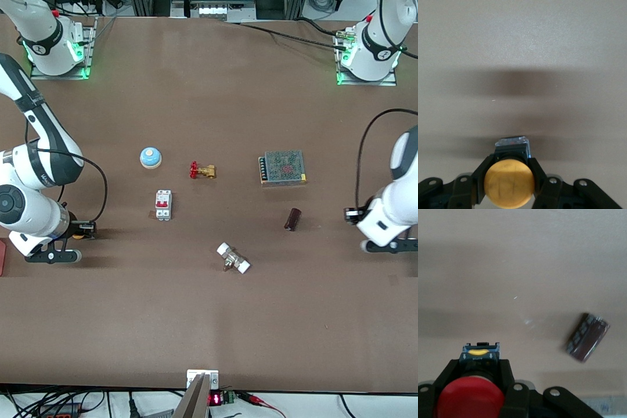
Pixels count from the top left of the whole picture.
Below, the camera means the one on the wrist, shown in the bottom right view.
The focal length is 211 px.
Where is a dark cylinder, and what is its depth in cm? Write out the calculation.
Position in the image: (587, 337)
Endpoints: (574, 357), (599, 317)
Apparent size = √((599 − 574)² + (357 − 317)²) = 47 px
Real size ≈ 6.3 cm
Depth = focal length × real size / apparent size = 211 × 6.3 / 47 = 28.3 cm
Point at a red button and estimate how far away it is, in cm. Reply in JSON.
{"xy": [470, 399], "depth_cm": 10.8}
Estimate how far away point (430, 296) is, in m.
0.276
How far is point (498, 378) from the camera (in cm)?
14.0
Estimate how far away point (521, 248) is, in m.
0.261
